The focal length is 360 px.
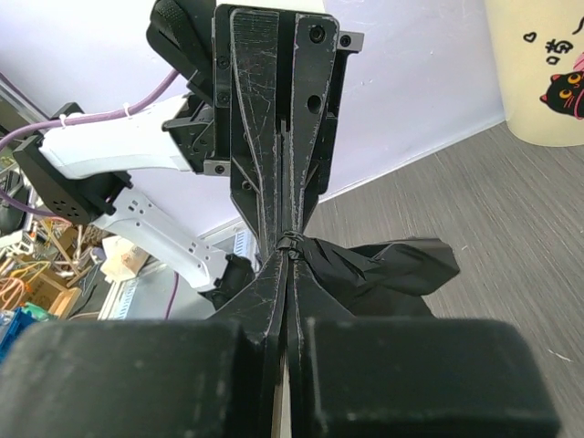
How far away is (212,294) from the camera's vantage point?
0.57 metres

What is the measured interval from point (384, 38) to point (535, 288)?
1.532 ft

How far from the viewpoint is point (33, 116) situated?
68.8cm

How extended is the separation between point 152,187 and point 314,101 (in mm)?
756

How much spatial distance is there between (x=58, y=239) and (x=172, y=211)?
3.13m

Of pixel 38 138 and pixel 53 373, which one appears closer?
pixel 53 373

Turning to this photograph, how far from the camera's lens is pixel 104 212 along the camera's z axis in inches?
17.89

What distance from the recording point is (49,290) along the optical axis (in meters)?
3.00

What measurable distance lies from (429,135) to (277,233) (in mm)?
671

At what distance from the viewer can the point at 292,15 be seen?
0.17 m

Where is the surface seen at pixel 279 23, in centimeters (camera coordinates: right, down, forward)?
(-0.7, -9.4, 17.0)

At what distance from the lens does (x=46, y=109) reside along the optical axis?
695mm

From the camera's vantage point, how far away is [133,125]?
1.125 feet

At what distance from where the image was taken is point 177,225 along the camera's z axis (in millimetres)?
539

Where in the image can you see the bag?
[383, 265]

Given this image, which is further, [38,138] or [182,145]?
[38,138]

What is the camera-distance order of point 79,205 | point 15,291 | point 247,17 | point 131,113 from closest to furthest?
point 247,17, point 131,113, point 79,205, point 15,291

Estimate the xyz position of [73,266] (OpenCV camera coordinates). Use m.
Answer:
(-2.008, 0.441, 3.235)
